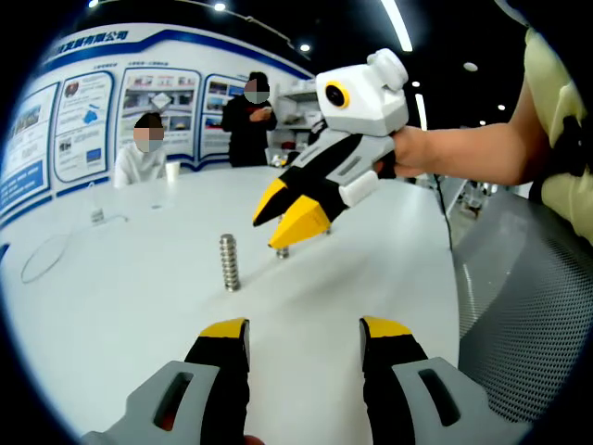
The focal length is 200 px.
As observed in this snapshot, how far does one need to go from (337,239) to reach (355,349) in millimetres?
201

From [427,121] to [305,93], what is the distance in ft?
9.204

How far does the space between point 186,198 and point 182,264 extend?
33.6 centimetres

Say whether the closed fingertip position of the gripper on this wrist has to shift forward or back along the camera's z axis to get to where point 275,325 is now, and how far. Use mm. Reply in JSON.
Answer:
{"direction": "forward", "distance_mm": 32}

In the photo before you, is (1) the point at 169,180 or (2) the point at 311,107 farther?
(2) the point at 311,107

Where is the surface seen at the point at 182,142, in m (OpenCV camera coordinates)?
(-1.311, -0.945, 1.746)

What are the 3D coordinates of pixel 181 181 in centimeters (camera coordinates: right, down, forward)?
(-51.9, -20.0, 72.0)

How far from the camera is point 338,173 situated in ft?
0.485

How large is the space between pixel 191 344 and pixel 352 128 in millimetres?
229

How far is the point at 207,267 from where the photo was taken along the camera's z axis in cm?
21.0

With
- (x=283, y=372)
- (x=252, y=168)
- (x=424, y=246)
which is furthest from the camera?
(x=252, y=168)

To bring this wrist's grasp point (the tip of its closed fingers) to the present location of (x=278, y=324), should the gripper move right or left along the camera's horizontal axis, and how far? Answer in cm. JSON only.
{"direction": "left", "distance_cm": 2.2}

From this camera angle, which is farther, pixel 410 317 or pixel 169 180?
pixel 169 180

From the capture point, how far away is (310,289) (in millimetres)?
194

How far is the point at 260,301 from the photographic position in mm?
172

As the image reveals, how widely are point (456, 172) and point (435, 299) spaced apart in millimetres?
159

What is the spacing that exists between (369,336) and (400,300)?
130 millimetres

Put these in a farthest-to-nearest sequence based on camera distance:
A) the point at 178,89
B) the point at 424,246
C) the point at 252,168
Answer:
the point at 178,89 → the point at 252,168 → the point at 424,246

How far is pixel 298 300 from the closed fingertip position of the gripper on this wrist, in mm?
63

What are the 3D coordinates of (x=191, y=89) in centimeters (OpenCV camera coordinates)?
(-121.9, -153.2, 152.4)

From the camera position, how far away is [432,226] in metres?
0.428

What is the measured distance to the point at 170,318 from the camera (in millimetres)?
131

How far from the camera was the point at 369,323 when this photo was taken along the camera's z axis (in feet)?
0.297

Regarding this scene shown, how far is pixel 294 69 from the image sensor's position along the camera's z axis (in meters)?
2.540

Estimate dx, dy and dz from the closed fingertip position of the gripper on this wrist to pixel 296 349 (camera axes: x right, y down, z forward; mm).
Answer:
(-7, 33, 10)

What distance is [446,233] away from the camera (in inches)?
15.44

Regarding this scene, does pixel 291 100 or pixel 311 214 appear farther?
pixel 291 100
